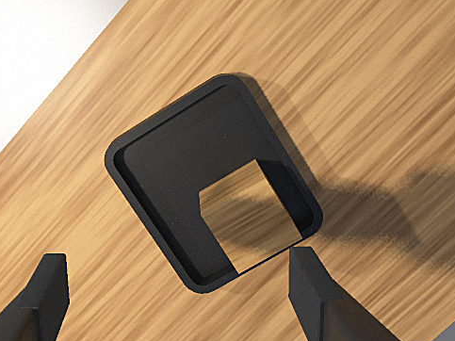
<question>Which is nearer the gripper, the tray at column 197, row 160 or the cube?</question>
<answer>the cube</answer>
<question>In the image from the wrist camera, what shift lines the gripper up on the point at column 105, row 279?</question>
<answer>4.3 cm left; 6.7 cm down</answer>
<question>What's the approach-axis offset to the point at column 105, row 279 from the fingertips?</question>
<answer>approx. 12.6 cm</answer>
